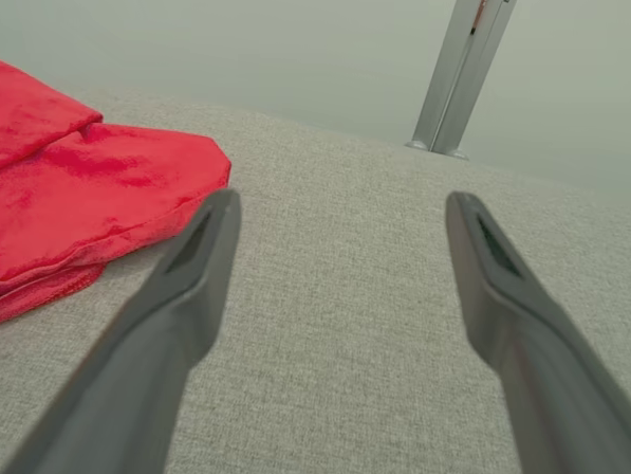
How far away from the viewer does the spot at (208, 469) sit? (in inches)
7.9
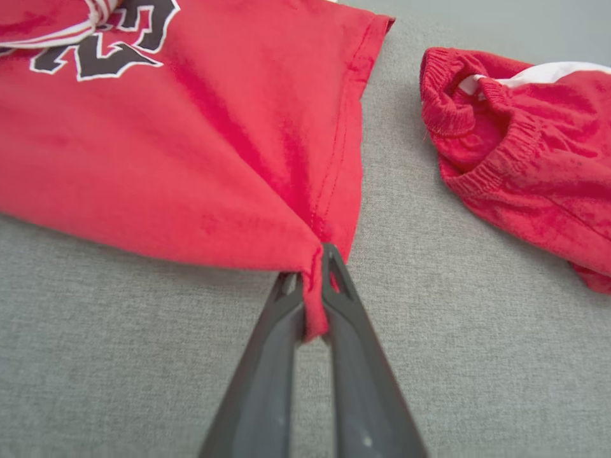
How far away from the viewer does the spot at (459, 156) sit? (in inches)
7.8
